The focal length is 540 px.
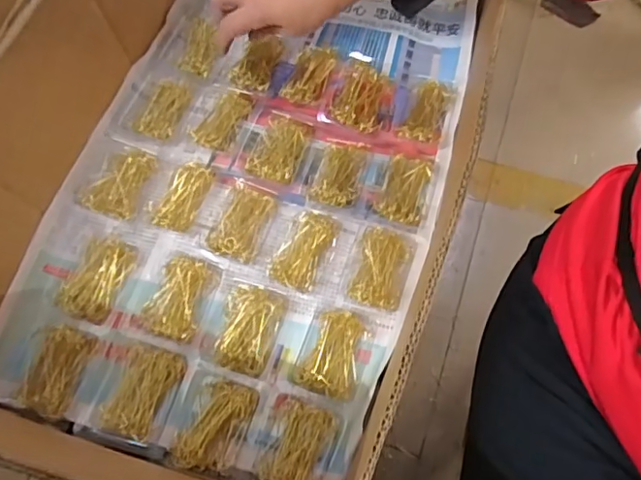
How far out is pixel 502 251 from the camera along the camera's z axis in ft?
3.586

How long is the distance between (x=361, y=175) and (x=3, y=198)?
12.25 inches

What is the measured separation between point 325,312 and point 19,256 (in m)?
0.270

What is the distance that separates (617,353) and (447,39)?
398mm

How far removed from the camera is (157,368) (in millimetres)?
481

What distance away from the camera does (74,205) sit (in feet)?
1.726

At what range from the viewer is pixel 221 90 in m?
0.587

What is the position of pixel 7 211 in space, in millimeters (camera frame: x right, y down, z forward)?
(-258, -24, 477)

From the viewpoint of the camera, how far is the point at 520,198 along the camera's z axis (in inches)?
43.66

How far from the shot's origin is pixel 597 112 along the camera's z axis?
123.0cm

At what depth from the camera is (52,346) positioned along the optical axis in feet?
1.600

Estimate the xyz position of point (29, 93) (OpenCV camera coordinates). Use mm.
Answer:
(-240, -123, 474)

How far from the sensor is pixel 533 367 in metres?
0.398

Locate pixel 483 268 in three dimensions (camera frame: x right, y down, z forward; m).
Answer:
(0.336, 0.056, 1.082)

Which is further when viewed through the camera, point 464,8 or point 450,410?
point 450,410

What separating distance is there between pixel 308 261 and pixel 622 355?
0.269 m

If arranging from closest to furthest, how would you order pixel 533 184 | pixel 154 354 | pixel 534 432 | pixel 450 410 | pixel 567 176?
pixel 534 432
pixel 154 354
pixel 450 410
pixel 533 184
pixel 567 176

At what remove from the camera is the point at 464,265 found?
108.0 centimetres

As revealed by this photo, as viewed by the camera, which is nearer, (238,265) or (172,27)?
(238,265)

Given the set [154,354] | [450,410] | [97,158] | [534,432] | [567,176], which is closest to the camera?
[534,432]

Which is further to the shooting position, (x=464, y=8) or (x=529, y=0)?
(x=529, y=0)

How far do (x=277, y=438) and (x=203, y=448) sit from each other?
0.061 m

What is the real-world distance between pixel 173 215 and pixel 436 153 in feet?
0.883
